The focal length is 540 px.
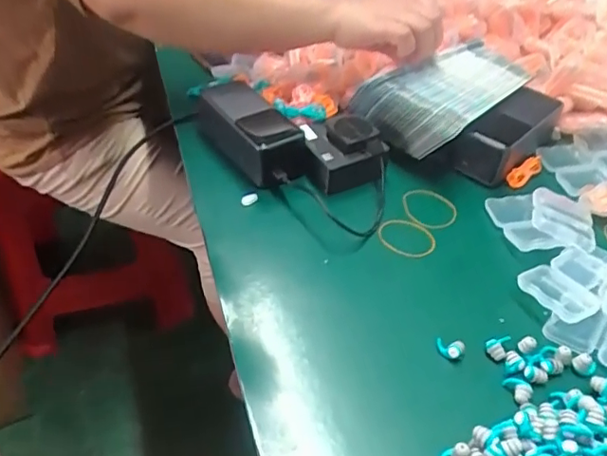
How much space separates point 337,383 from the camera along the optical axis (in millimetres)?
383

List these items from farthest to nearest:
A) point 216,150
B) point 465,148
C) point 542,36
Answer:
1. point 542,36
2. point 216,150
3. point 465,148

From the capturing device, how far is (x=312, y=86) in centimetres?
58.2

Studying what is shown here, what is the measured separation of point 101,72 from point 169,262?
0.498 meters

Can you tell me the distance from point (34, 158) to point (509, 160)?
70.6 cm

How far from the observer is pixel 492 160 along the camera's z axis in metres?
0.524

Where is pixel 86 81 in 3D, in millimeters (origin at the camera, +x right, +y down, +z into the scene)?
(-324, -219, 800)

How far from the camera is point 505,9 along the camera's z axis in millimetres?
685

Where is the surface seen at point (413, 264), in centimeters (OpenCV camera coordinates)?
(9.4, 3.1, 46.1)

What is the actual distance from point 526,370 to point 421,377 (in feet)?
0.239

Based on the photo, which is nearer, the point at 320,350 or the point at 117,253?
the point at 320,350

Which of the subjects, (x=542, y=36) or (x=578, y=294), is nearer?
(x=578, y=294)

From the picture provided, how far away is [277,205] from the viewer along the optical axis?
48.9cm

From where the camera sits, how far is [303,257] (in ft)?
1.470

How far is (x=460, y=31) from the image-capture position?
26.53 inches

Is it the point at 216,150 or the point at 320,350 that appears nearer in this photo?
the point at 320,350

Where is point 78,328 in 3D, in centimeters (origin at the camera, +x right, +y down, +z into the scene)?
(-52.9, 23.5, 125.7)

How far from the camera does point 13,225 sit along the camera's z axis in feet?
4.769

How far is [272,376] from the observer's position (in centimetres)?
37.1

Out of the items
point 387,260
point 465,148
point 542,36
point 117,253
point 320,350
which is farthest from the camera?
point 117,253

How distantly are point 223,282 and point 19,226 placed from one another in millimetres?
1246

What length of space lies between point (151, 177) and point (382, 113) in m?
0.412

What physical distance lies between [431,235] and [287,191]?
13.5 centimetres
